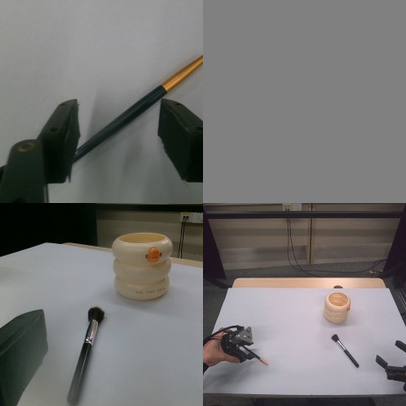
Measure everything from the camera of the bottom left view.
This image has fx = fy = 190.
Looking at this photo, what's the depth of the cream ringed cup at pixel (142, 268)?
a: 30.0 centimetres
b: 19.9 centimetres
a
How far off is point (184, 345) from whoever took this picture?
a: 91.6 centimetres
b: 46.3 centimetres
c: 23.4 centimetres
d: 181.5 centimetres
c
Estimate the camera's range to the makeup brush at pixel (86, 352).
a: 23.2 centimetres
b: 13.1 centimetres
c: 7.4 centimetres
a
